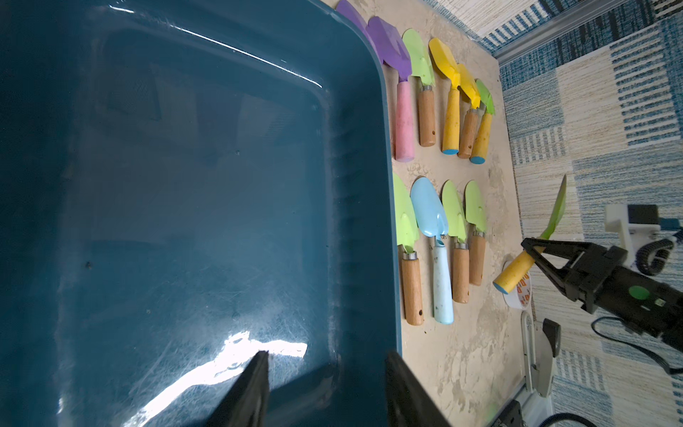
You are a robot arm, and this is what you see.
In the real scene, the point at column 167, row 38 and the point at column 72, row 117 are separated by 8.4 cm, point to point.
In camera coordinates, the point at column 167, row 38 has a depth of 18.1 cm.
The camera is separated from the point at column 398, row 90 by 33.5 cm.
